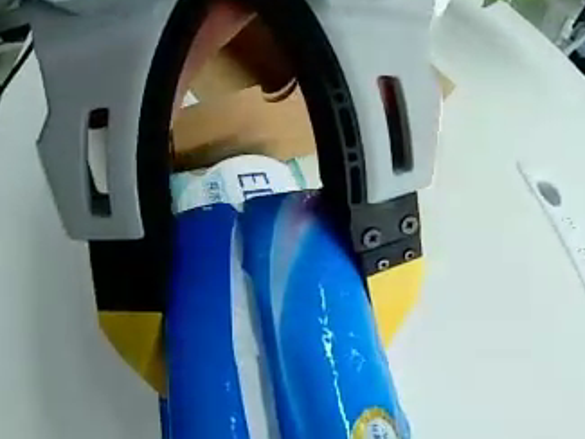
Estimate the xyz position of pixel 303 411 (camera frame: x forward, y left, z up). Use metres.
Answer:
(0.079, -0.003, -0.043)

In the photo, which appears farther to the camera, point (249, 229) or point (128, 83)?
point (249, 229)

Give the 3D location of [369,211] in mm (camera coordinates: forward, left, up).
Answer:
(101, -21, 2)

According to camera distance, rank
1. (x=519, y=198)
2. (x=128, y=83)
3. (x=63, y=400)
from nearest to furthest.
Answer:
(x=128, y=83) < (x=63, y=400) < (x=519, y=198)

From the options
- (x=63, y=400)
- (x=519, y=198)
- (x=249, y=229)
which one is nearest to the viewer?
(x=249, y=229)

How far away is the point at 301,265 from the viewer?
3.92 inches

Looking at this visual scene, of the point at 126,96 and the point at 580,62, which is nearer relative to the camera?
the point at 126,96

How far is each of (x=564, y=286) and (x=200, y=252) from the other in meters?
0.363

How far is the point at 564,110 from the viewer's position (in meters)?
0.544

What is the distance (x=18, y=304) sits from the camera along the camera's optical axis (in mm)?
209

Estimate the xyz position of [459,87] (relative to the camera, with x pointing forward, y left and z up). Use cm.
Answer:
(46.7, -22.7, 18.9)

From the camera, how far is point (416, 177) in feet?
0.321

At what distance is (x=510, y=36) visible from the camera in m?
0.700

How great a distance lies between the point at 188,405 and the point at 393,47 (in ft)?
0.324

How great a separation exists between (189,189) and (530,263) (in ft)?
1.006

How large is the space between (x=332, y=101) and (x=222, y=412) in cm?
7.8

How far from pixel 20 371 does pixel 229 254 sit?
197 mm

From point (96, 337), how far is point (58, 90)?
186 mm

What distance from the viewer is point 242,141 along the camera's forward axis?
261mm

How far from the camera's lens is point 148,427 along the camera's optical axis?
0.185 metres

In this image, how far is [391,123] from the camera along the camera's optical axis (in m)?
0.095

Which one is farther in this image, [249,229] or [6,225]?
[6,225]

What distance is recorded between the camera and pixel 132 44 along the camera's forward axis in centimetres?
7.1
